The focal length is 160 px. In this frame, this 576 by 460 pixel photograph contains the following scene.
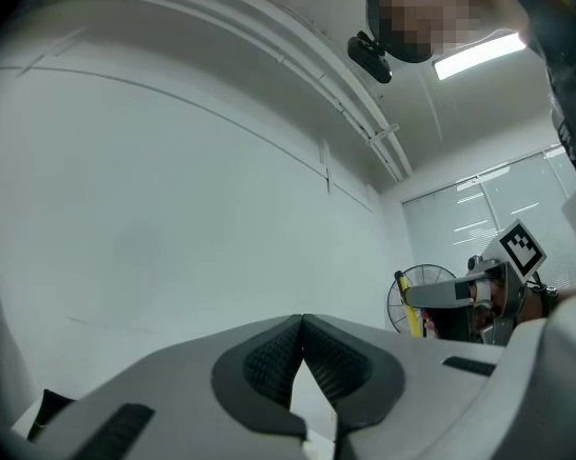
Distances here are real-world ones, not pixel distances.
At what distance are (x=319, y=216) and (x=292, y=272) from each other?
46.5 centimetres

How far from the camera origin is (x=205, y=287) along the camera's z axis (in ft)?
1.782

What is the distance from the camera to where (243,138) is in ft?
2.835

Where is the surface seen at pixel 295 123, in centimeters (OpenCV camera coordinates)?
(5.3, -95.8, 129.2)

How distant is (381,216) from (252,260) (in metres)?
1.924

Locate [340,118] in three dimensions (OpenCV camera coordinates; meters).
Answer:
(0.692, -1.545, 1.875)

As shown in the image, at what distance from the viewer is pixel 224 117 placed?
817 millimetres

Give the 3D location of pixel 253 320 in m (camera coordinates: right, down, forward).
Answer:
(-0.150, 0.377, 0.605)

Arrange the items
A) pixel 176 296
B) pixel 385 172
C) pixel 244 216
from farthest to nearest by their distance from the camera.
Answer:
pixel 385 172
pixel 244 216
pixel 176 296

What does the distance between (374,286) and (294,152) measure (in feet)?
4.480

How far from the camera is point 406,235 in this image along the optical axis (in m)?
1.714

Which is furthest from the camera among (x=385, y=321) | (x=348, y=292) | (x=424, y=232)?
(x=424, y=232)

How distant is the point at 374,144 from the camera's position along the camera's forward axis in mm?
1498

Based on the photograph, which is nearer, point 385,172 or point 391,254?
point 391,254

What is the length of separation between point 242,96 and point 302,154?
2.078 feet

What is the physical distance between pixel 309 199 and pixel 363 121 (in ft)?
3.446

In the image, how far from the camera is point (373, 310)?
3.927 ft

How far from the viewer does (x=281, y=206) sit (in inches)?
35.21

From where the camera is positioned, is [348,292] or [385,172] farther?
[385,172]

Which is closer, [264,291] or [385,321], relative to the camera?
[264,291]

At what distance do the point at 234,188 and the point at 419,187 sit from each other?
2258 mm

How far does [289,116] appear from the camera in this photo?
4.158 ft

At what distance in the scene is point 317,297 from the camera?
0.857m
